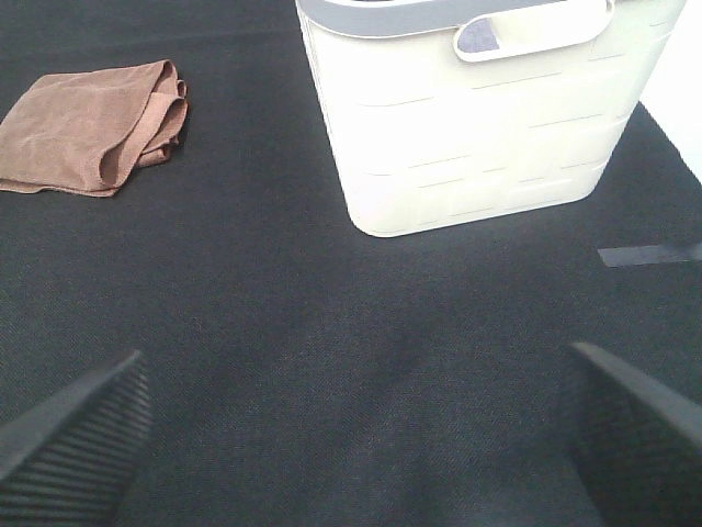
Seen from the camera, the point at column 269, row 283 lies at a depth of 43.1 cm.
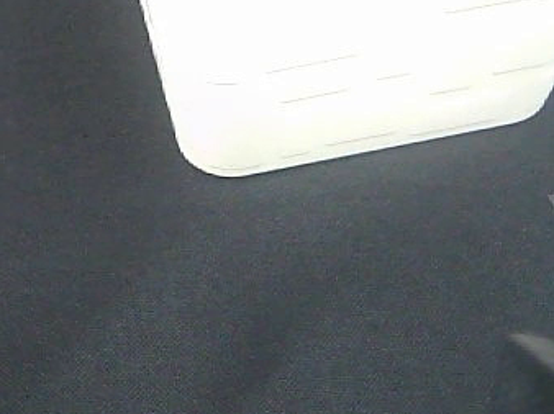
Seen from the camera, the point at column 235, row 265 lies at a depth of 41.7 cm.
